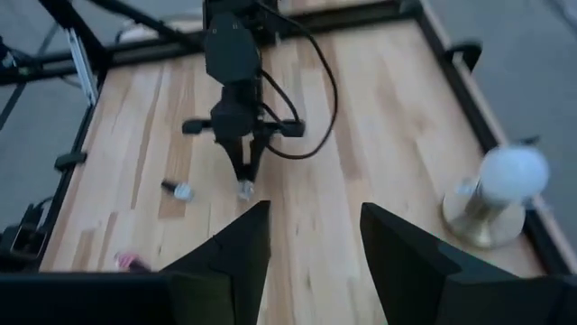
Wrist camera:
Input: Tell me the distance between the surface at (x=457, y=174) and the surface at (x=325, y=127). Tell me briefly.
Output: About 227 mm, straight-line.
Input: What's the distance to the surface at (x=457, y=174) from the camera position? Tell me briefly.
Output: Depth: 453 mm.
Input: In three-dimensional space, how far apart are the surface at (x=232, y=203) and the surface at (x=501, y=200)? Tell me briefly.
Output: Looks like 365 mm.
Input: Taking the surface at (x=232, y=203) as the closer one, how much farther is the surface at (x=396, y=60)? Tell me briefly.
Output: 118 mm.
Input: Is the surface at (x=541, y=23) nearer the camera than the surface at (x=501, y=200), or is it the reverse? Answer in a sentence.
Output: The closer one is the surface at (x=501, y=200).
Input: Is the surface at (x=325, y=127) set back farther from the camera than the surface at (x=490, y=60)?
Output: Nope
Input: Distance, the surface at (x=541, y=23) to the surface at (x=490, y=60)? Tell me briefly.
Output: 482 mm or so.
